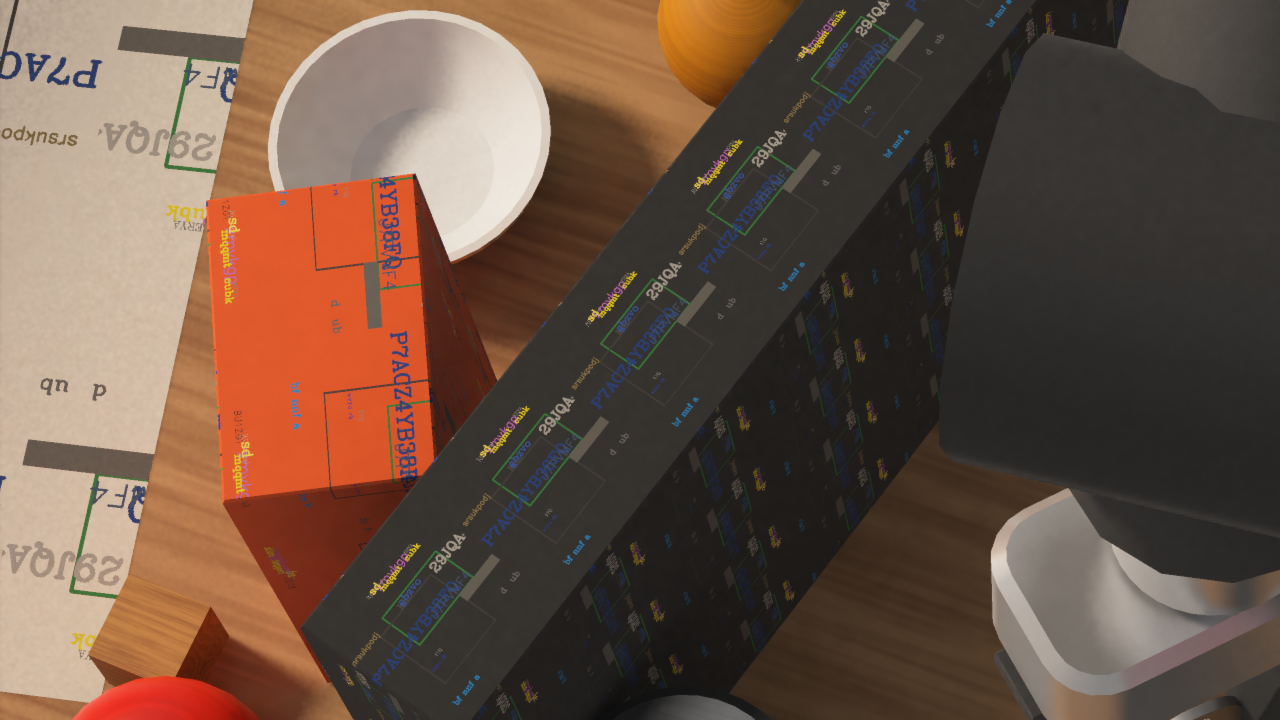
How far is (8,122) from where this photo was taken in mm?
1545

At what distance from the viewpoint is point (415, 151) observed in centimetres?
151.9

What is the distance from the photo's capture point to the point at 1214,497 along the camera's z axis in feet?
3.216

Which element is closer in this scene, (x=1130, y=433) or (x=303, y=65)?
(x=1130, y=433)

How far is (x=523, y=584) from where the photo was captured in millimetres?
1254

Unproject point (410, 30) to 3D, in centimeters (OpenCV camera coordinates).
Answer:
(-7.7, -11.0, 151.2)

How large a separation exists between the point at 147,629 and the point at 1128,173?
55.5 cm

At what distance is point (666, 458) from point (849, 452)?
0.485ft

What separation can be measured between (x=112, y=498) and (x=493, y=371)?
133mm

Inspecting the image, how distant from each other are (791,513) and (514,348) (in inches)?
5.84

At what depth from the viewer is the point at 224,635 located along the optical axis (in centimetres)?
146.1

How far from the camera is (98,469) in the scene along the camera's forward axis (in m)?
1.493

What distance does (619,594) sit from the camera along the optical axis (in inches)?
50.63

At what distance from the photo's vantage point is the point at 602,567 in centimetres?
126.0

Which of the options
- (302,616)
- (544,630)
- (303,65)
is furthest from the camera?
(303,65)

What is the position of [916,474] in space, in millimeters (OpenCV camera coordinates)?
(89, 37, 1459)

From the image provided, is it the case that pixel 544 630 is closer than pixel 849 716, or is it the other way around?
pixel 544 630
